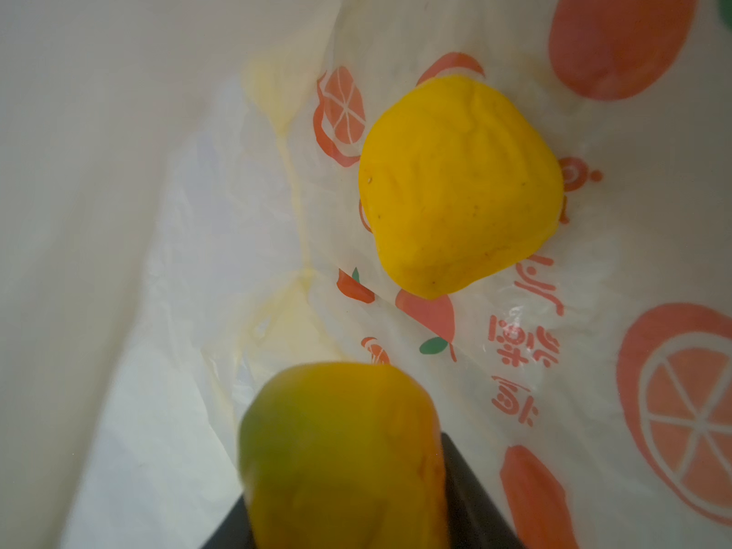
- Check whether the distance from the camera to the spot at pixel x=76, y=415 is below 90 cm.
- Yep.
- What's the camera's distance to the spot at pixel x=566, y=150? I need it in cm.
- ~11.7 cm.
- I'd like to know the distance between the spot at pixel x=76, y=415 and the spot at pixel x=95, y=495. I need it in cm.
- ~9.8 cm.
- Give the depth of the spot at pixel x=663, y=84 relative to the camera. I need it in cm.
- ~9.3 cm.
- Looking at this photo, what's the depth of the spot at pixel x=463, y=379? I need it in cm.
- ~20.5 cm.
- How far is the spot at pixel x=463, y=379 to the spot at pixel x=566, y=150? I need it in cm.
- ~14.1 cm.
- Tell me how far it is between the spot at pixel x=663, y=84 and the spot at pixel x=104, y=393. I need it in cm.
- ~58.9 cm.
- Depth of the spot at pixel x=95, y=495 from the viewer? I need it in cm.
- ~38.5 cm.
